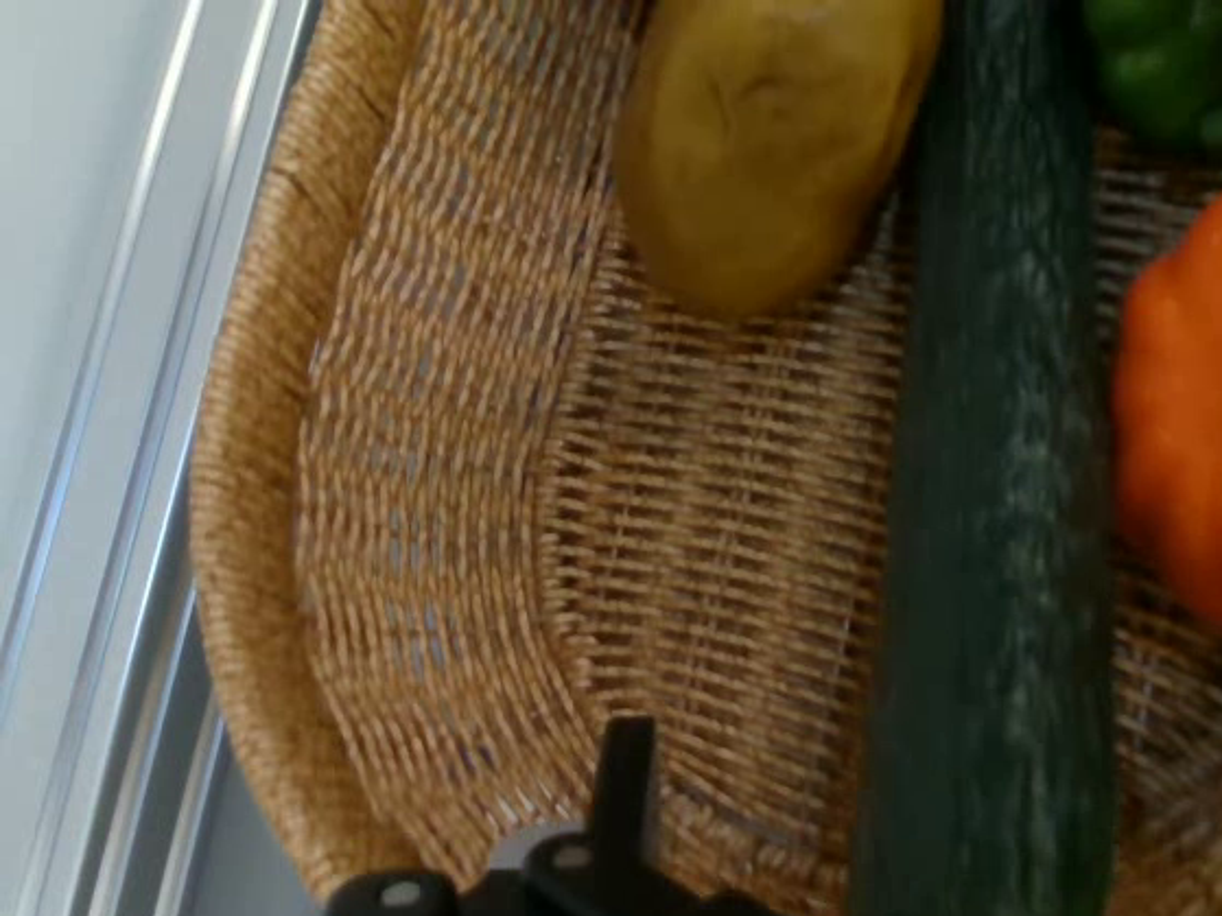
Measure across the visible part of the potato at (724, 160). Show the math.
Real size ≈ 5.9 cm
Endpoints: (615, 160), (897, 160)
Size in pixels = 897 − 615 = 282 px
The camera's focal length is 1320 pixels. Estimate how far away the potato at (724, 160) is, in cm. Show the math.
Depth = focal length × real size / size in pixels = 1320 × 5.9 / 282 = 27.6 cm
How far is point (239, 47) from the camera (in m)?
0.427
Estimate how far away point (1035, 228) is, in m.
0.254
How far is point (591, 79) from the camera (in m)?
0.332
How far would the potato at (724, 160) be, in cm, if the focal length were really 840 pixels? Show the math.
Depth = focal length × real size / size in pixels = 840 × 5.9 / 282 = 17.6 cm
